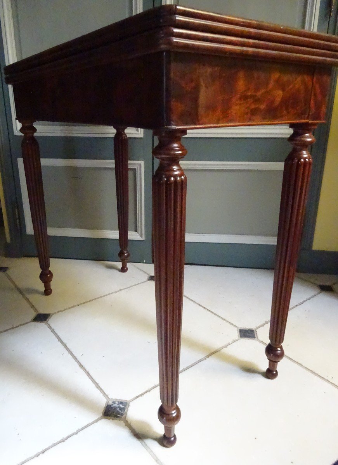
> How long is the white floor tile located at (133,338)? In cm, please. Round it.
around 45 cm
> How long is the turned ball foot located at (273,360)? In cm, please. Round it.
around 7 cm
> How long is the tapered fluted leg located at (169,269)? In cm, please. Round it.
around 55 cm
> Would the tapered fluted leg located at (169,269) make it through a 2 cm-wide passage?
no
